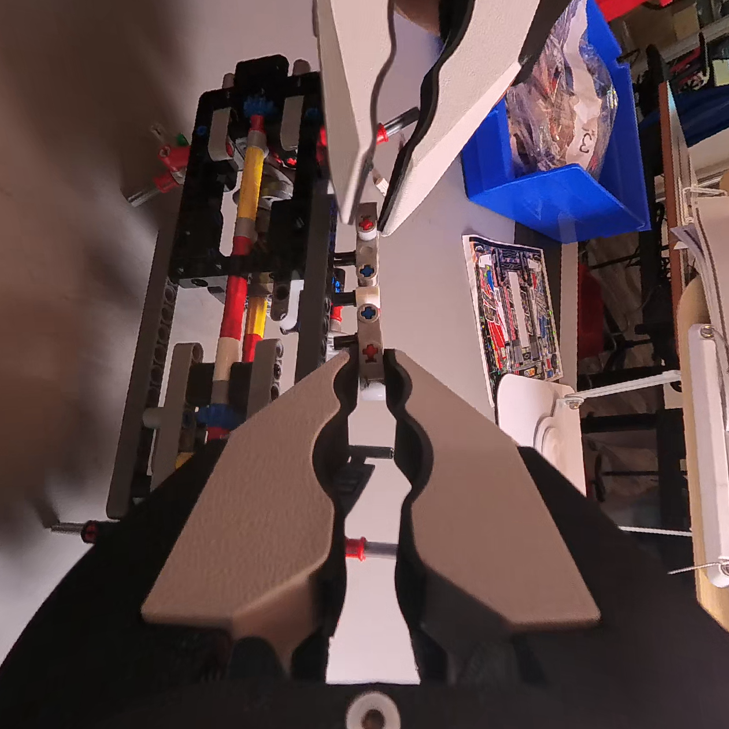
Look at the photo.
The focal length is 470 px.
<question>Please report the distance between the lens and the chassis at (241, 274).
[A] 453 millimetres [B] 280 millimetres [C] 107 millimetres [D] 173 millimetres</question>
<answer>[D] 173 millimetres</answer>
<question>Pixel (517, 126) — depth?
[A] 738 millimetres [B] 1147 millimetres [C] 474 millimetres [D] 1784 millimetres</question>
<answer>[C] 474 millimetres</answer>
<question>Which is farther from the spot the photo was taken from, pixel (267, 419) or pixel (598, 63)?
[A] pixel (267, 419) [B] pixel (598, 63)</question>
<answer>[B] pixel (598, 63)</answer>
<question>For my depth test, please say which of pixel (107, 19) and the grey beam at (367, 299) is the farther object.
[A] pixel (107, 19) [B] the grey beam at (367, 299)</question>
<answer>[A] pixel (107, 19)</answer>
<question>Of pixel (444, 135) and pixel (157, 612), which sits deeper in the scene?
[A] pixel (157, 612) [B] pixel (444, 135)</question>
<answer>[B] pixel (444, 135)</answer>
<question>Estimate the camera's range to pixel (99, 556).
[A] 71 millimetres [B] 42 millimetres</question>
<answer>[A] 71 millimetres</answer>
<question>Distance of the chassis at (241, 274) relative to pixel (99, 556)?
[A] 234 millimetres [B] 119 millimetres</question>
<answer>[B] 119 millimetres</answer>
